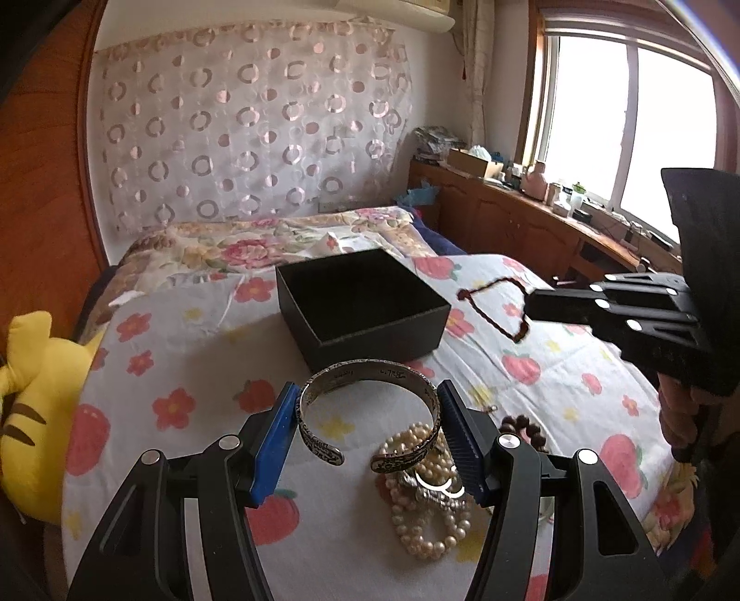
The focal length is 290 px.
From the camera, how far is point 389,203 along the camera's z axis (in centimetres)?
217.8

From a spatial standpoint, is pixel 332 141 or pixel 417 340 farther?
pixel 332 141

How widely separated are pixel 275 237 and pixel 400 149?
145.1 centimetres

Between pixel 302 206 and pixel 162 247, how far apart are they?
48.97 inches

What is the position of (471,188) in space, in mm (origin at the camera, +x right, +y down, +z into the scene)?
(650, -805, 1607)

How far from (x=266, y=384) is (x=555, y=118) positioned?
226.3 centimetres

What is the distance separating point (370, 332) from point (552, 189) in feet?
5.608

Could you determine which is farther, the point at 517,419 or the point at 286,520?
the point at 517,419

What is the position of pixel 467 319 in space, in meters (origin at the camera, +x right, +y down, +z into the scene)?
(0.119, 0.006, 0.334)

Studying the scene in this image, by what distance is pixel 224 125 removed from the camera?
1.371m

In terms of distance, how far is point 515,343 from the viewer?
304mm

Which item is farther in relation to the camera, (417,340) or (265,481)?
(417,340)

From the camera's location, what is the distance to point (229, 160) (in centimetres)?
153.6

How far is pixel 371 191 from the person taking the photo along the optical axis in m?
2.094

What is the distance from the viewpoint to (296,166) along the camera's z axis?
69.92 inches

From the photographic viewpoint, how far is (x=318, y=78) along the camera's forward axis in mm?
1413

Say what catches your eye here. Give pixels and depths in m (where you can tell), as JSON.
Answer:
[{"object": "pearl necklace", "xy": [430, 518]}, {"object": "cluttered wooden counter", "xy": [532, 208], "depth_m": 1.247}, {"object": "open black box", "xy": [361, 305], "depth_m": 0.331}, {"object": "brown bead bracelet", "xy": [523, 428]}, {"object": "yellow plush toy", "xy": [33, 416]}, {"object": "silver cuff bracelet", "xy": [370, 370]}]

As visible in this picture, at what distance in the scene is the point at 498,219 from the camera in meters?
1.477
